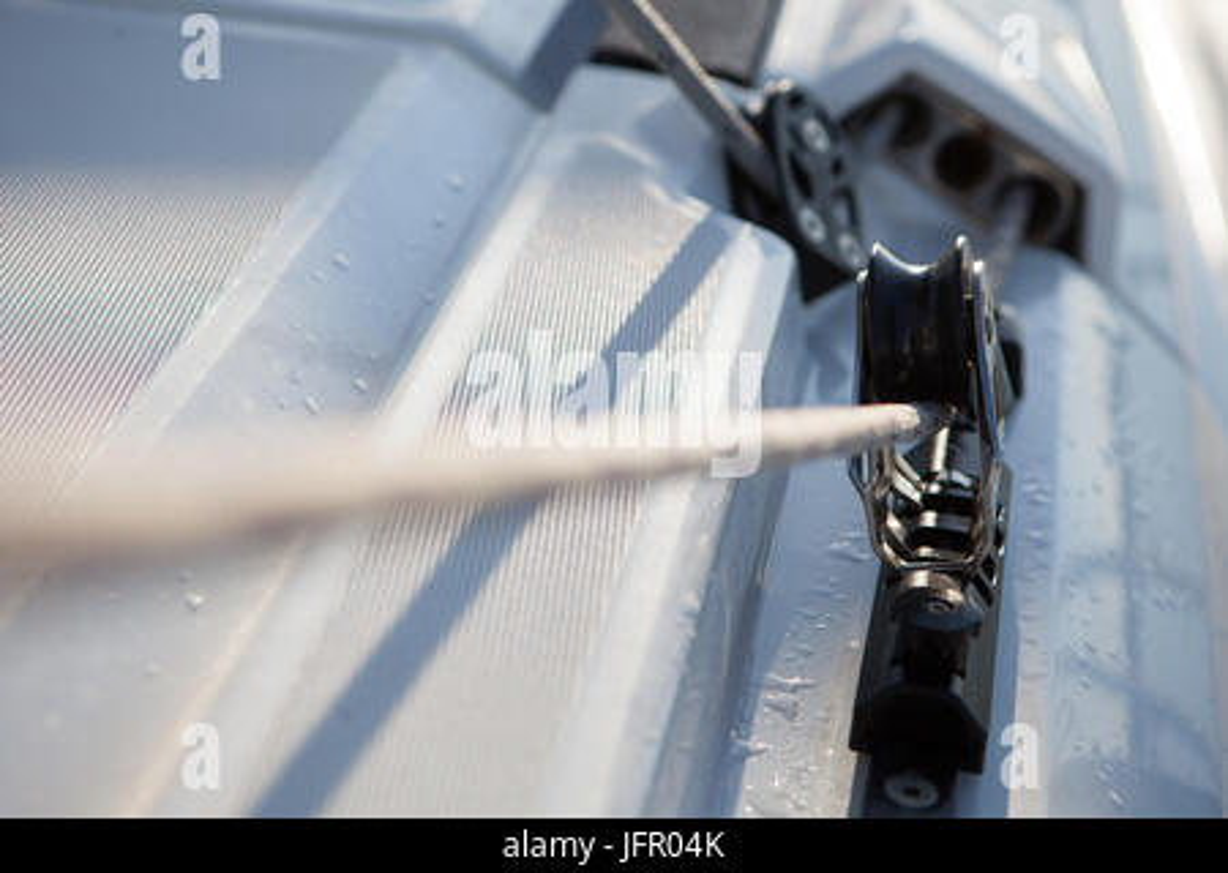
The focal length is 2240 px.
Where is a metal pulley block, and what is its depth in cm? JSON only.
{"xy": [931, 516], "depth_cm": 55.8}
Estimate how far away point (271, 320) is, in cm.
57.5
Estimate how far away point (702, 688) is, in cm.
52.3
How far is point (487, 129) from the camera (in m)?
0.69
